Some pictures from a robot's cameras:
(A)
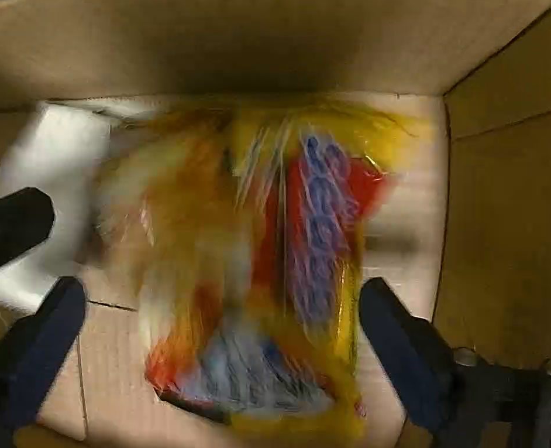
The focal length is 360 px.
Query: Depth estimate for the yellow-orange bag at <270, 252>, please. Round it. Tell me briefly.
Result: Roughly 0.13 m from the viewpoint.
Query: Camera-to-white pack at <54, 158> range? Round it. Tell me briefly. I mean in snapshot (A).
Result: Estimated at 0.15 m.
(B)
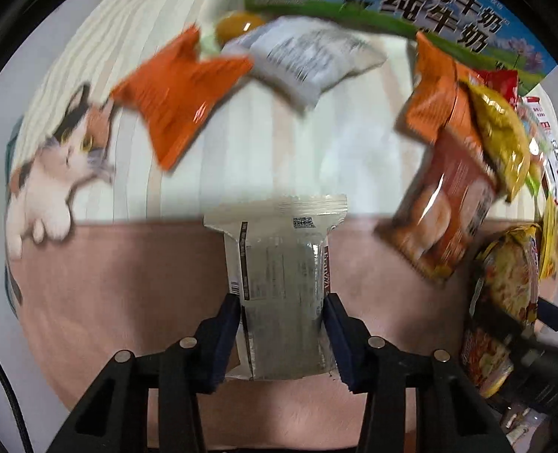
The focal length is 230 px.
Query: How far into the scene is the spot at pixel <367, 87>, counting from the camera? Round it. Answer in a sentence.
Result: The spot at pixel <367, 87> sits about 0.13 m away.
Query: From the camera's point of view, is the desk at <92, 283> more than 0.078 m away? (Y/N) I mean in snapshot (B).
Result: Y
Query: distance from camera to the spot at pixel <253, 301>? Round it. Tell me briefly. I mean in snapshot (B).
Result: 0.10 m.
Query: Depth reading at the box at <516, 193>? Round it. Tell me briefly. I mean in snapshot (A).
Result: Somewhere near 0.10 m.
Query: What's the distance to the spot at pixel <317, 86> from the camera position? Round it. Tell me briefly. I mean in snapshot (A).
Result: 0.13 m, roughly.
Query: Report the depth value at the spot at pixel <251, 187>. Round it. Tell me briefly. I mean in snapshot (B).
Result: Maybe 0.13 m.
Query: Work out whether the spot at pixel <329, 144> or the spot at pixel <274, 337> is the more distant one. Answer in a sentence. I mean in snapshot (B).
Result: The spot at pixel <329, 144>, it's more distant.
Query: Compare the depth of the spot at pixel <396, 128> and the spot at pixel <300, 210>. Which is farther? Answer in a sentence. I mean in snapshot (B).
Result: The spot at pixel <396, 128> is more distant.
